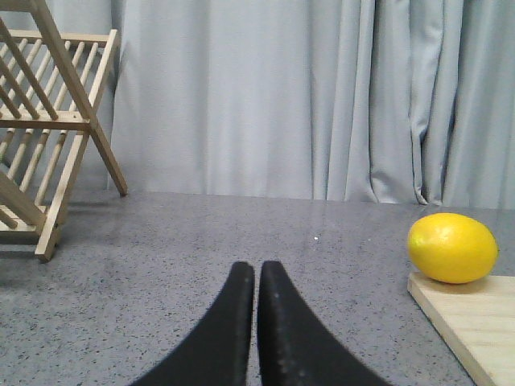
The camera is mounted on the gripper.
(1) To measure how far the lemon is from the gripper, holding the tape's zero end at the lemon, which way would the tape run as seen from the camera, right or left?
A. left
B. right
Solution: A.
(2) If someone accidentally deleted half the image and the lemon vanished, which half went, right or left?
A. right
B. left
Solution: A.
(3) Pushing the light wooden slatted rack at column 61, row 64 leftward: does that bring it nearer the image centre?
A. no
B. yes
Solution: A.
